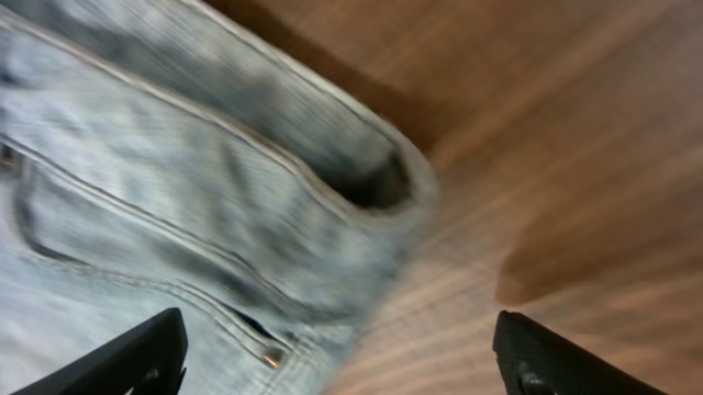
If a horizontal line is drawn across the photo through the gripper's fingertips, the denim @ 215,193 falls above it.
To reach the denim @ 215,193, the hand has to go left.
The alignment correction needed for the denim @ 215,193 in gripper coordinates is 1.6 inches left and 1.1 inches up.
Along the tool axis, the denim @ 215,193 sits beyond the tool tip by 1.1 inches.
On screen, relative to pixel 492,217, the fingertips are lower.
